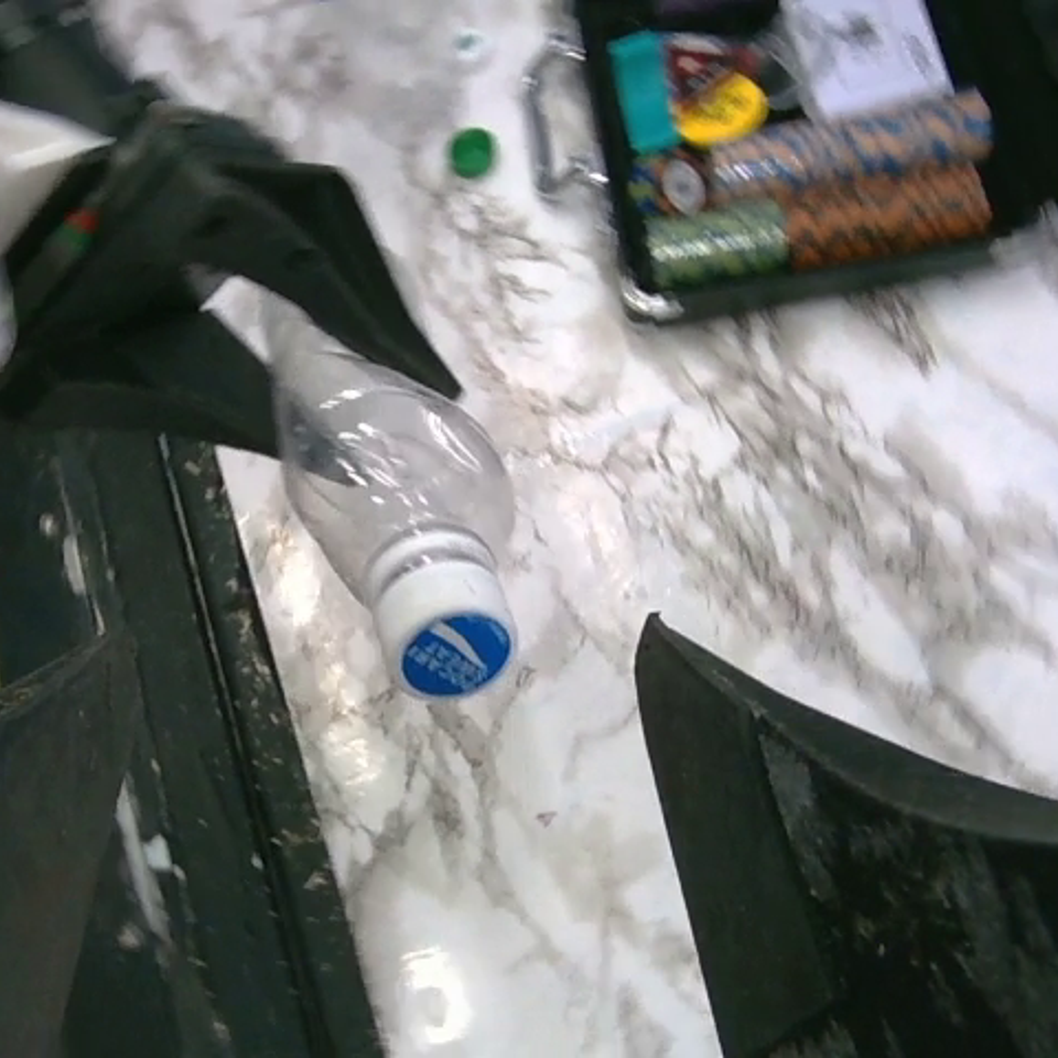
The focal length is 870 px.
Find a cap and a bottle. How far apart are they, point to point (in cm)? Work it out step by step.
Cap: pixel (444, 618), depth ~ 18.2 cm
Bottle: pixel (400, 490), depth ~ 21.1 cm
Offset across the image ~ 3.0 cm
Depth offset = 21.1 - 18.2 = 2.9 cm
Straight-line distance = sqrt(offset across the image**2 + depth offset**2) = sqrt(3.0**2 + 2.9**2) = 4.2 cm
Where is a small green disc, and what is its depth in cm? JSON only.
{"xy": [472, 144], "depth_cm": 53.6}
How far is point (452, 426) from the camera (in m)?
0.226
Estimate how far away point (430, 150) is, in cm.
55.5
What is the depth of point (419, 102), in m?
0.569
